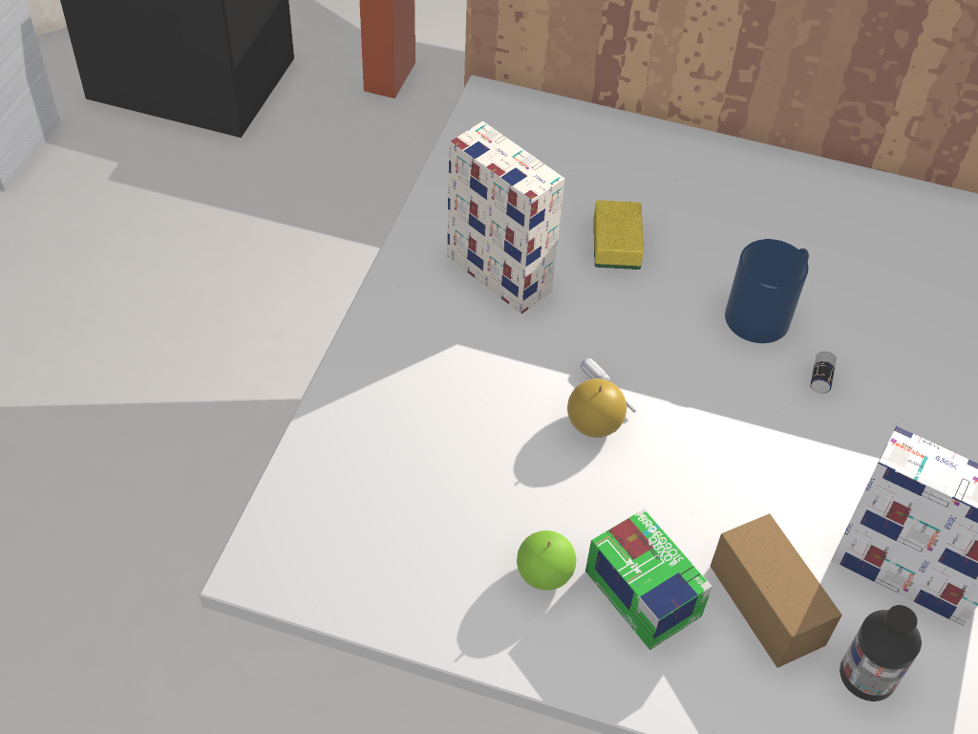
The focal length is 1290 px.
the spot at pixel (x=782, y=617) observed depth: 1.35m
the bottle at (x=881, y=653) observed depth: 1.30m
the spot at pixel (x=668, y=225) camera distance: 1.81m
